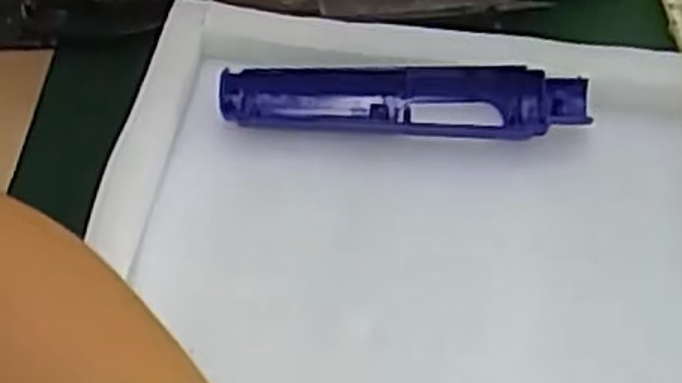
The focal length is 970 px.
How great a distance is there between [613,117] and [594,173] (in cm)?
3.7

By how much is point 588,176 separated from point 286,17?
0.171 meters

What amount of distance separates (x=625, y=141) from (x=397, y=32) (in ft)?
0.406

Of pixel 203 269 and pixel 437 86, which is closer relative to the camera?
pixel 203 269

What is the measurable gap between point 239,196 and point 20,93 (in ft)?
1.846

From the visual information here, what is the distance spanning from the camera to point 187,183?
449 mm

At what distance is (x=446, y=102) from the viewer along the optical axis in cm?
46.9

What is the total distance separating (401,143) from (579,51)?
99 mm

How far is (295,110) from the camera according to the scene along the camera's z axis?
471 millimetres

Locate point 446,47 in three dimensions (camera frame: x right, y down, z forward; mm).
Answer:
(52, -71, 477)

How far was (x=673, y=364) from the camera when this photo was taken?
1.263 ft

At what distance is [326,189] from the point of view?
448 mm

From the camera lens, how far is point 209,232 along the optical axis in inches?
16.88

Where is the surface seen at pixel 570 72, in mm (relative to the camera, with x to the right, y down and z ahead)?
(112, -58, 476)

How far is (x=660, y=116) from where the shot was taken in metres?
0.462

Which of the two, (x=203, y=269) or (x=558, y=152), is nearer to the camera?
(x=203, y=269)

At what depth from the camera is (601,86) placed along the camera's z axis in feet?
1.545

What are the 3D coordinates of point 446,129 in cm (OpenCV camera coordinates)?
(5.0, -2.9, 46.0)

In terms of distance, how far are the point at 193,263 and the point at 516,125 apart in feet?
0.538

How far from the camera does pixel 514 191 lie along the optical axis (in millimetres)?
446

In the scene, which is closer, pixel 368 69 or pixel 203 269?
pixel 203 269
